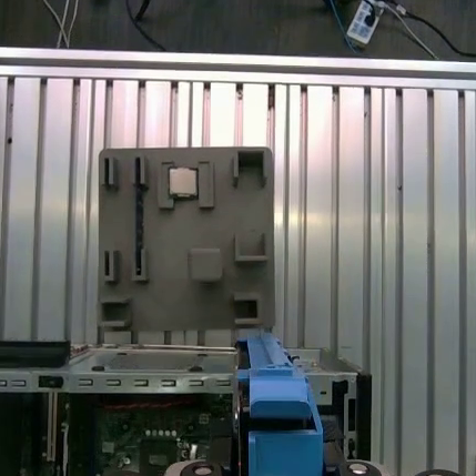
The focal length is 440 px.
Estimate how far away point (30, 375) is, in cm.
34.8
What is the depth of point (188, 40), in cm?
140.1
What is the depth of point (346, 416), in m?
0.36
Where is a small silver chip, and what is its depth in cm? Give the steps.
Location: (183, 178)
Edge pixels: (183, 168), (183, 196)
Span in the image = 196 − 168 = 28 px
Real span ≈ 3.4 cm
Depth = focal length × real span / span in the image = 440 × 3.4 / 28 = 53.4 cm
